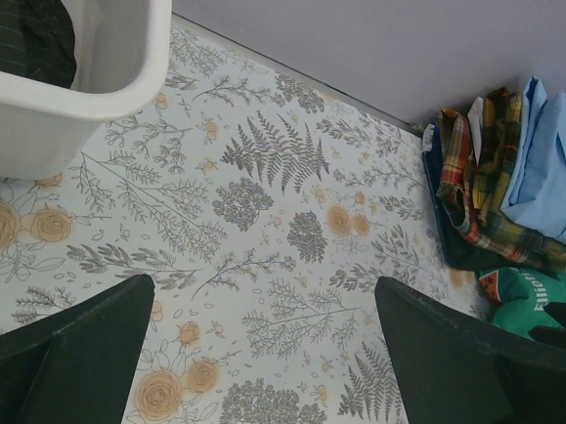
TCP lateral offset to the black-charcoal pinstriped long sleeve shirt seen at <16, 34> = Left 16.6 cm
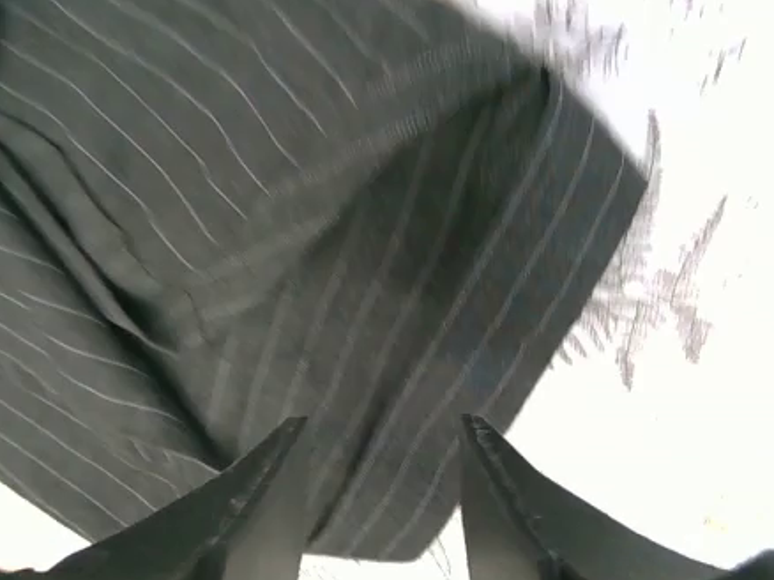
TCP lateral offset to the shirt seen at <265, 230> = Left 3.4 cm
